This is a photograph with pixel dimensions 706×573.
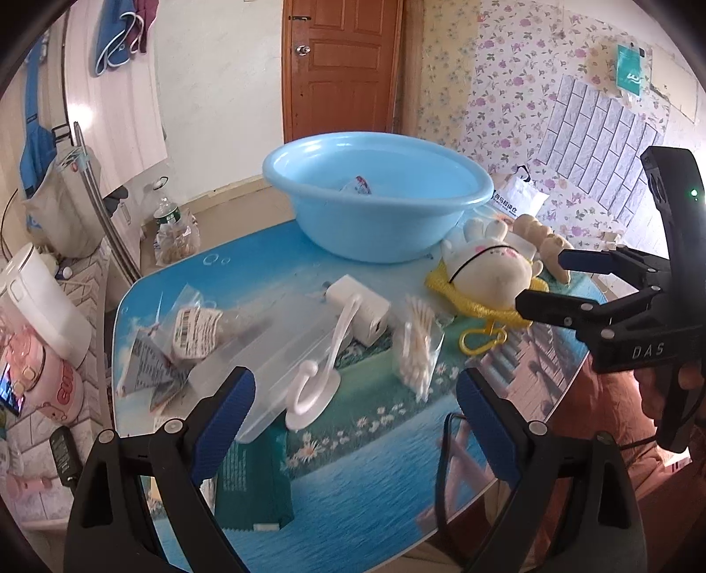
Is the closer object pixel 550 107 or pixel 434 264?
pixel 434 264

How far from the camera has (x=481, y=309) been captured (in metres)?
0.197

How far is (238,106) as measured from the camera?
111.9cm

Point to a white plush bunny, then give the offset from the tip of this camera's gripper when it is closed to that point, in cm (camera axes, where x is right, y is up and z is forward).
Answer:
[490,271], offset (11.2, 5.4, 7.1)

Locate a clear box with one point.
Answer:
[282,375]

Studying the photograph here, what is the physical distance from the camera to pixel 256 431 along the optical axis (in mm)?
144

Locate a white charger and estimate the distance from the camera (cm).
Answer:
[363, 310], 19.2 cm

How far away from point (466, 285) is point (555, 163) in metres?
1.508

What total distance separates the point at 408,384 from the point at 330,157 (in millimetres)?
313

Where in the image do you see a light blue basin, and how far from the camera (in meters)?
(375, 211), 0.205 meters

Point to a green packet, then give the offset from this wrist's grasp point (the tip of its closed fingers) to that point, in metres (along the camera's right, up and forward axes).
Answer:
[251,485], offset (-0.061, -0.079, -0.007)

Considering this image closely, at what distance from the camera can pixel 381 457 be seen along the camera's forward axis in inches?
6.04

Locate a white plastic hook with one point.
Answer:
(318,378)

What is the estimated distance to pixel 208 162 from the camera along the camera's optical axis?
4.093ft

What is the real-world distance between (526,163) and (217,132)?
1.768m

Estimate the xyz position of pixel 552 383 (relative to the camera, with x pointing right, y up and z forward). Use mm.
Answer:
(177, -79, 185)

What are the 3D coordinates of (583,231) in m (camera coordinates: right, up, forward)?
(1.294, 0.360, 1.086)

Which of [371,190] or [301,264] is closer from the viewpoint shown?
[301,264]

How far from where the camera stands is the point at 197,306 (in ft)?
0.615

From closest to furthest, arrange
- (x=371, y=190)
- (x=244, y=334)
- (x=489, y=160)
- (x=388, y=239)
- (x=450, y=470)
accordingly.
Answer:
(x=450, y=470)
(x=244, y=334)
(x=388, y=239)
(x=371, y=190)
(x=489, y=160)

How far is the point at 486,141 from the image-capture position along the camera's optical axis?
53.47 inches

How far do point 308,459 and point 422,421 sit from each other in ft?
0.272

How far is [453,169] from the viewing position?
0.314 m
